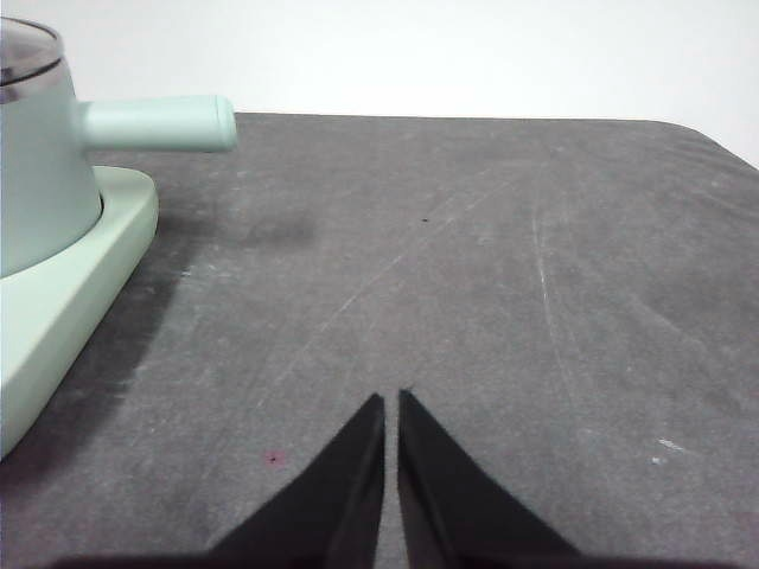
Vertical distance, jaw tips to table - 11.4 centimetres
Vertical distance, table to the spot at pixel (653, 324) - 0.0 centimetres
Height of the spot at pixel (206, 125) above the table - 11.0 centimetres
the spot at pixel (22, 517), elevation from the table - 0.0 centimetres
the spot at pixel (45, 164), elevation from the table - 10.1 centimetres
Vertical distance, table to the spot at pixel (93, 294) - 4.3 centimetres
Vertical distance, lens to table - 20.8 centimetres
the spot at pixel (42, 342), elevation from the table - 5.1 centimetres
